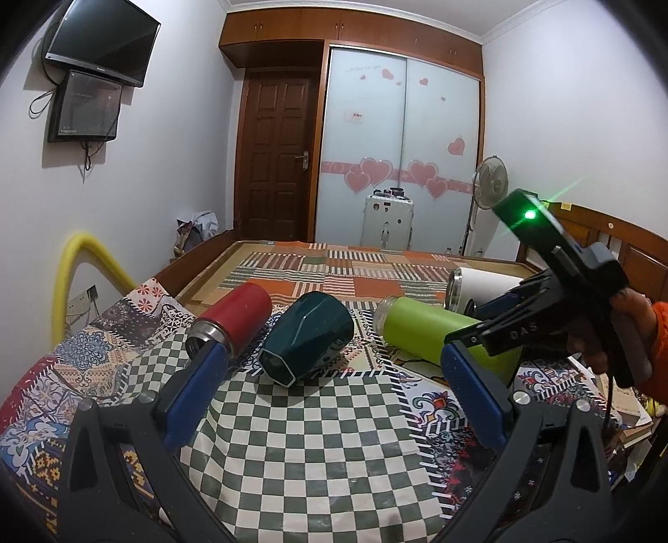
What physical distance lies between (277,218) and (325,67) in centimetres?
168.6

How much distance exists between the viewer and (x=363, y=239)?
6.358 ft

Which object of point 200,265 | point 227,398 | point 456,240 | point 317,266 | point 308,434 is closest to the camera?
point 308,434

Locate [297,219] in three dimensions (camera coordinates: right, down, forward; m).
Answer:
(-0.412, -0.544, 2.793)

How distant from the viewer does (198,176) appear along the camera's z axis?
6.296ft

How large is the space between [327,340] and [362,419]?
80mm

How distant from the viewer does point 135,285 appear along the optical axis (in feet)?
3.61

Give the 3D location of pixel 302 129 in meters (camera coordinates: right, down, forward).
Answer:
(-0.350, -1.496, 2.459)

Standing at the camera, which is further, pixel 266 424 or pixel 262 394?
pixel 262 394

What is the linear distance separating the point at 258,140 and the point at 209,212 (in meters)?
1.16

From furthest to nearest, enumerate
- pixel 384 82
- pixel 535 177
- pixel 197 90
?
pixel 384 82 → pixel 197 90 → pixel 535 177

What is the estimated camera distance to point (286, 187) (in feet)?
8.78

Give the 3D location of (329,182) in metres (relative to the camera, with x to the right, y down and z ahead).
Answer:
(-0.047, -0.741, 2.113)

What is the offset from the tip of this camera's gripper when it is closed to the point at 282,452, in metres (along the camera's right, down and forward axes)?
(-0.039, 0.105, 0.025)

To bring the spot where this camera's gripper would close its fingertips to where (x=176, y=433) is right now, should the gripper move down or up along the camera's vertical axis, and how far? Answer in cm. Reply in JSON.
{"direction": "down", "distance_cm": 1.9}

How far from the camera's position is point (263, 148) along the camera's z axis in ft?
8.26

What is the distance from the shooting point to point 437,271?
3.830ft

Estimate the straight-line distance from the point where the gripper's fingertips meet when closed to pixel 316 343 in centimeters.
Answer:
9.9

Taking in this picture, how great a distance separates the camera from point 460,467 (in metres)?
0.14

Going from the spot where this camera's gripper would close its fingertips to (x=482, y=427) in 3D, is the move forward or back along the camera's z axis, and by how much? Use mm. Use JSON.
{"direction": "back", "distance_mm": 65}

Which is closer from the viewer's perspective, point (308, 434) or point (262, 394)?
point (308, 434)

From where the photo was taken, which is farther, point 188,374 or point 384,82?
point 384,82

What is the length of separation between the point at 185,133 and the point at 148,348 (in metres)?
1.84

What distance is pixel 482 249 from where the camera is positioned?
2.09m

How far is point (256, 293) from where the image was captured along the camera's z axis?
0.993 feet

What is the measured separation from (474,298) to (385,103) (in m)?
2.15

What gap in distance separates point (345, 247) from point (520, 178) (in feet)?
4.89
